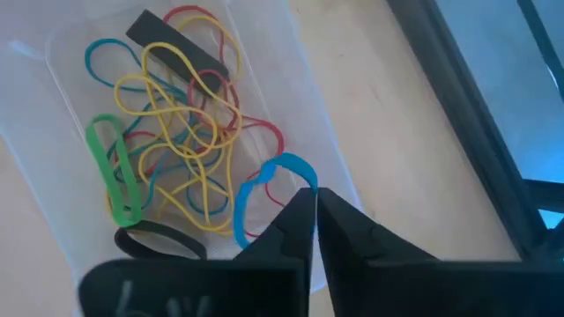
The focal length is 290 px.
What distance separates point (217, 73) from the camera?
178mm

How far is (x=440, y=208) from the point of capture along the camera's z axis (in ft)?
0.79

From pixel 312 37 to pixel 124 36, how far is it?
0.13 m

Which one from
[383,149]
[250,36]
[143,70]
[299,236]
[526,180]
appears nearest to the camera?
[299,236]

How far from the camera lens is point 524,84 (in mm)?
252

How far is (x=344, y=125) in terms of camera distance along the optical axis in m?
0.22

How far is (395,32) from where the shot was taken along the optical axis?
22.4 centimetres

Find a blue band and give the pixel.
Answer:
(256, 194)

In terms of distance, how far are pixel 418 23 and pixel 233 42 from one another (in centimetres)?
14.6

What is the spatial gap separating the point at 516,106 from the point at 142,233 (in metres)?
0.32

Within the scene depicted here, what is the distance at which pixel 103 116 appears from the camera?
180 millimetres

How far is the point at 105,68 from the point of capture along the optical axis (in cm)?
18.1

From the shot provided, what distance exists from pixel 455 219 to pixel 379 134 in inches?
4.06

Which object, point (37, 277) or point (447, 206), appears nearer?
point (37, 277)

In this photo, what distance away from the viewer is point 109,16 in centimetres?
18.0

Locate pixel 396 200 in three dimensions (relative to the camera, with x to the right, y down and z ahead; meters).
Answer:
(0.094, 0.033, 0.230)

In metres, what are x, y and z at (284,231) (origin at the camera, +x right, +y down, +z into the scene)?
(0.001, 0.018, 0.071)

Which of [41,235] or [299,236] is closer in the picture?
[299,236]
